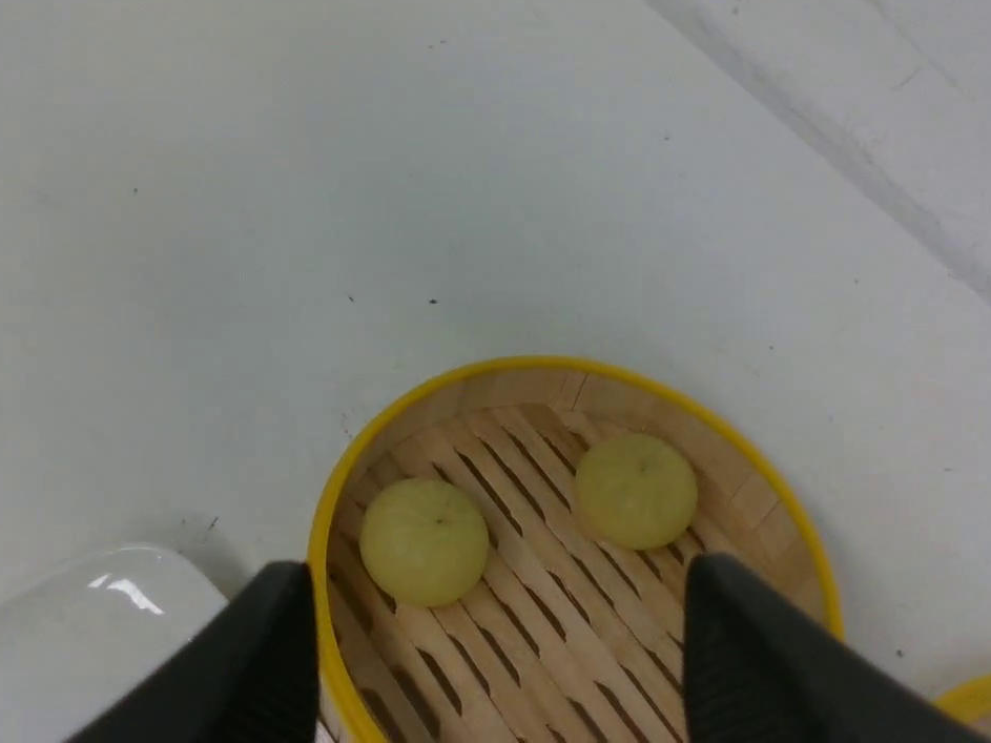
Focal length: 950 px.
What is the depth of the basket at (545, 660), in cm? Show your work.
Real size ≈ 22.0 cm
Edge pixels: (309, 551), (821, 548)
Size in pixels = √((821 − 309)² + (551 − 548)²) = 512 px
Distance from the camera = focal length × real size / size in pixels = 950 × 22.0 / 512 = 40.8 cm
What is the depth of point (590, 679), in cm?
40.6
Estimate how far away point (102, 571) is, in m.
0.423
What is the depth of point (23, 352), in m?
0.495
